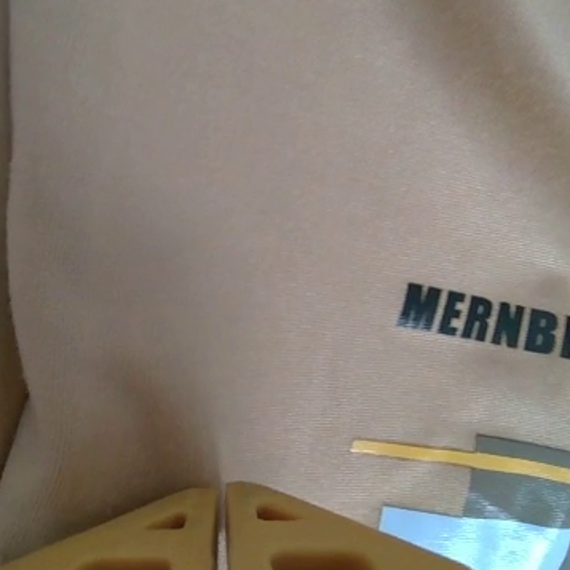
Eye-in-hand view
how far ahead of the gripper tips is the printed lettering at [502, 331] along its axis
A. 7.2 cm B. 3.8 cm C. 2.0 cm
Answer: B.
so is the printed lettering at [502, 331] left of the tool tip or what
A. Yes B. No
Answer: B.
